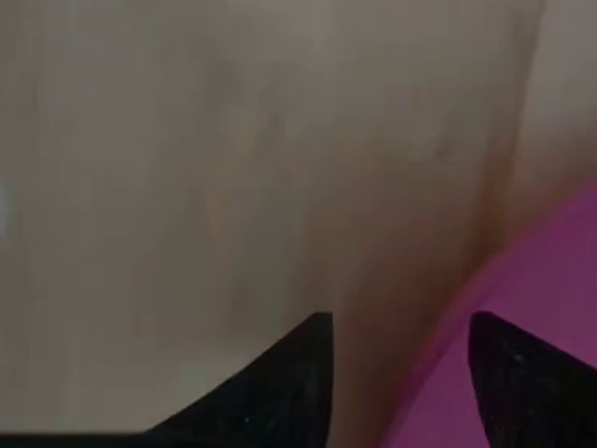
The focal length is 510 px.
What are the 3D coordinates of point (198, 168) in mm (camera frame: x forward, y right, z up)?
(100, -18, 10)

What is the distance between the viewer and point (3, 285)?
98 mm

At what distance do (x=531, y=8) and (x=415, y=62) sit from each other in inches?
1.16

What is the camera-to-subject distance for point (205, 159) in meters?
0.100

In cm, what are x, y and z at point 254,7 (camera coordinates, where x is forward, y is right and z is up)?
(9.7, -0.8, 4.0)

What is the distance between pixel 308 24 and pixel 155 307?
0.203 feet

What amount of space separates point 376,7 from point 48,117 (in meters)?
0.063

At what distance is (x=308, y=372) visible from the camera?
77 mm

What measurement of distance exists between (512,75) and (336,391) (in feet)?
0.261

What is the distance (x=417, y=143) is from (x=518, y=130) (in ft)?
0.087

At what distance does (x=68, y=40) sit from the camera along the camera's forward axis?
0.093 meters

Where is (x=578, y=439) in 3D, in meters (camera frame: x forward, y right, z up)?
(0.059, 0.035, -0.027)

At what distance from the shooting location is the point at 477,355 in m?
0.094

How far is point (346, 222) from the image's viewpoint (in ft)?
0.342

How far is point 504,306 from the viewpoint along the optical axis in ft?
0.360

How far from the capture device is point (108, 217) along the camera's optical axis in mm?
99

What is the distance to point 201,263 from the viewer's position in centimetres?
10.4

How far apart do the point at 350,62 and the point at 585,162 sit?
0.195 feet
